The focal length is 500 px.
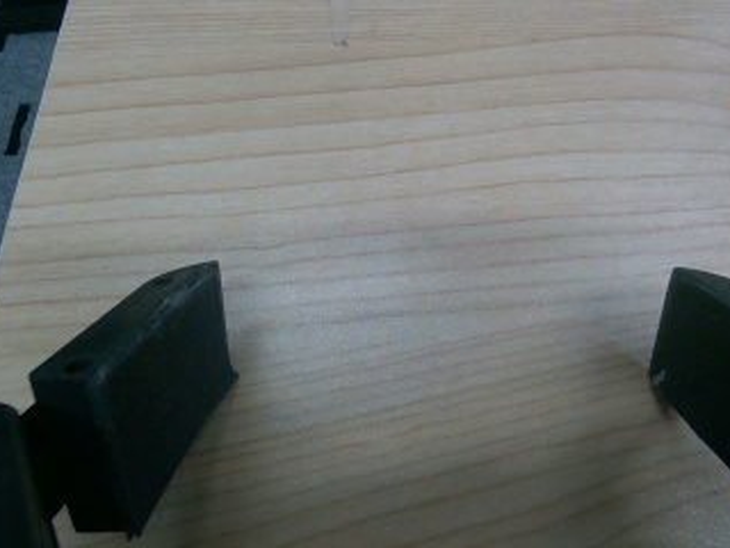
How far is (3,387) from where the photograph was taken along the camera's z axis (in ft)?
0.344

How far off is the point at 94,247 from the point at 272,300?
0.045m

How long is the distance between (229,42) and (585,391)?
0.132 metres

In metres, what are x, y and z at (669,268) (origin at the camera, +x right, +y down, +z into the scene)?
(0.070, -0.001, 0.109)

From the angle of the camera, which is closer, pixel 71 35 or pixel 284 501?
pixel 284 501

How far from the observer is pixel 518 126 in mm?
128

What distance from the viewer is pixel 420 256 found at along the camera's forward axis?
4.47 inches

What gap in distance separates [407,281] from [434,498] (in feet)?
0.147

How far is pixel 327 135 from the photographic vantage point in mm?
129

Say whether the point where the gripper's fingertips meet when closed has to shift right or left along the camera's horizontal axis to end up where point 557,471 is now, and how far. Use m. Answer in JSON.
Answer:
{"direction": "right", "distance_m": 0.020}

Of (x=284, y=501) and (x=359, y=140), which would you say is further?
(x=359, y=140)

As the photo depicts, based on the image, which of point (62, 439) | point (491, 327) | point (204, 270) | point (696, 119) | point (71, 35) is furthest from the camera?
point (71, 35)

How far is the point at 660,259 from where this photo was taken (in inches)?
4.34

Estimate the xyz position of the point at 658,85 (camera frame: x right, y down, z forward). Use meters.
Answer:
(0.082, -0.052, 0.132)

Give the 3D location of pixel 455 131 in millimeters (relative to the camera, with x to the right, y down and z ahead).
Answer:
(24, -37, 129)

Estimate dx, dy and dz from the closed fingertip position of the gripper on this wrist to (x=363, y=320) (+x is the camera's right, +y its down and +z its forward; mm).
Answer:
(-17, 3, -5)

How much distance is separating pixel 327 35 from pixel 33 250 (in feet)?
0.313

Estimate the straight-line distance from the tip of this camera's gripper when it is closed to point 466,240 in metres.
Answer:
0.017

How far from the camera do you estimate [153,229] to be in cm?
12.0

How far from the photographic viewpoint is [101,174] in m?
0.127

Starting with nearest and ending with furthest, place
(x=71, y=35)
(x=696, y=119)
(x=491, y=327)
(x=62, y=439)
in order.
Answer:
(x=62, y=439), (x=491, y=327), (x=696, y=119), (x=71, y=35)

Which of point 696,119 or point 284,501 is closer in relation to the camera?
point 284,501

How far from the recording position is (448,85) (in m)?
0.135

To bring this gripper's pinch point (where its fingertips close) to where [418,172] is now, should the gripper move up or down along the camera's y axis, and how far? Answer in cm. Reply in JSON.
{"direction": "up", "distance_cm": 3.3}

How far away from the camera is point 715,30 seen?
0.140 metres

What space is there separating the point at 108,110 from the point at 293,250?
67 mm

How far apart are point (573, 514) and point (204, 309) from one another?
0.248 feet
